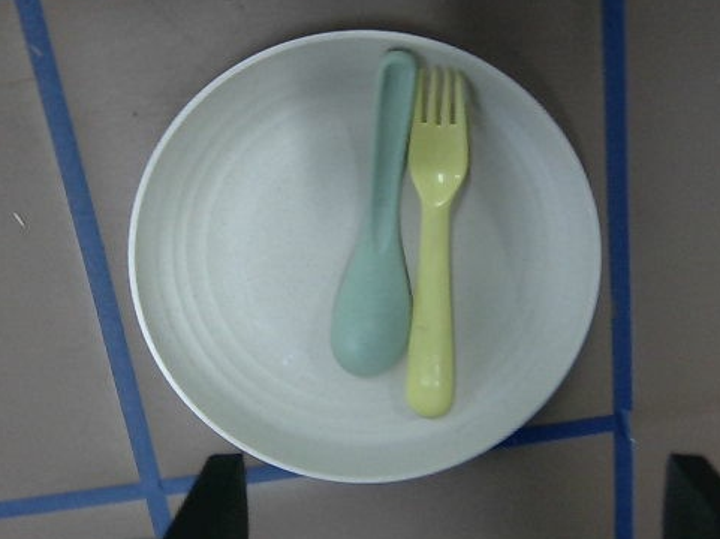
the surface at (101,517) camera depth	14.6 in.
the surface at (427,297) range from camera	12.5 in.
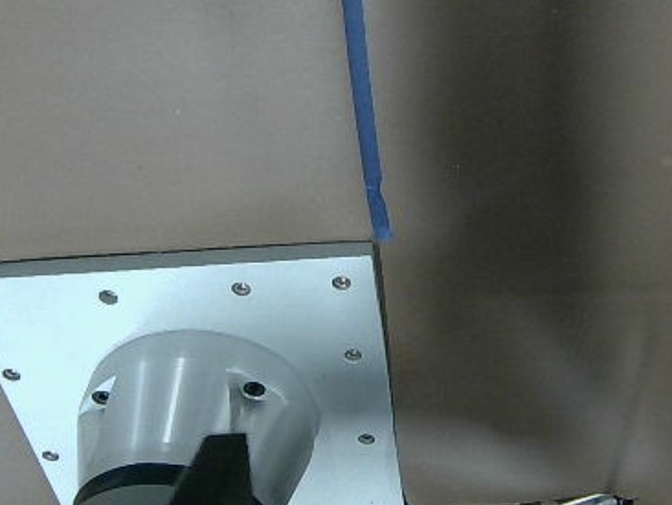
the surface at (436,256) camera depth	20.4 in.
the surface at (595,291) range from camera	20.7 in.
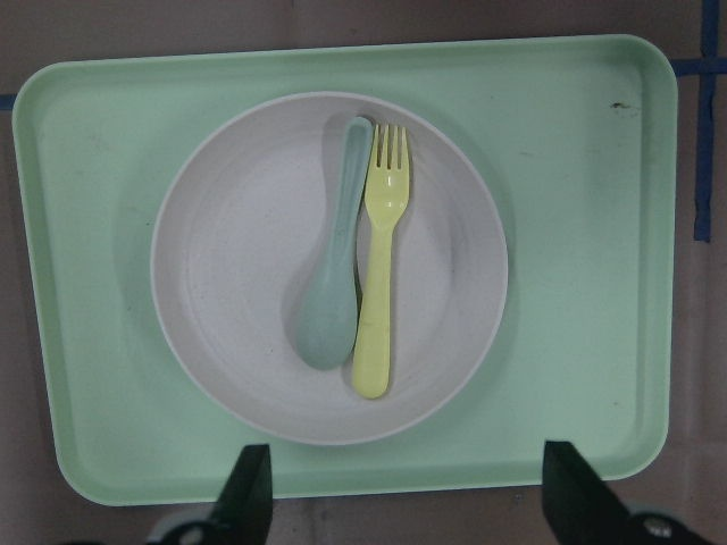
the surface at (107,388) camera depth	12.6 in.
the surface at (69,110) range from camera	11.8 in.
